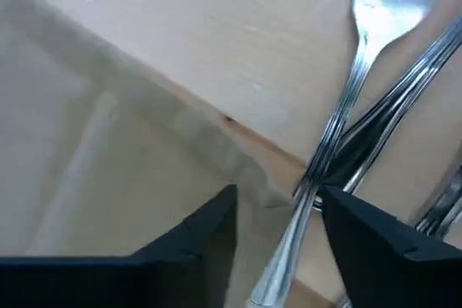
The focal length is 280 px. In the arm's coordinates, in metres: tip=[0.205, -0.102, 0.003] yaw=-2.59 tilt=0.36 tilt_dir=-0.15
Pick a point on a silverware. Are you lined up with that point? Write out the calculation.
Silverware: at (377, 120)
Spot straight below the gripper: (295, 195)
Error right in the image ≈ 0.032 m
Error up in the image ≈ 0.032 m
Image right, in the arm's axes = (cos(yaw), sin(yaw)) = (cos(-2.59), sin(-2.59)) = (-0.852, -0.524)
Image up, in the arm's axes = (-sin(yaw), cos(yaw)) = (0.524, -0.852)
Move = error right * image right + error up * image up = 0.032 * (-0.852, -0.524) + 0.032 * (0.524, -0.852) = (-0.010, -0.044) m
New position = tip + move = (0.205, -0.102) + (-0.010, -0.044) = (0.195, -0.146) m
Length of the move = sqrt((-0.010)^2 + (-0.044)^2) = 0.045 m
Lined up (within 0.02 m)? 0.045 >= 0.02, so no
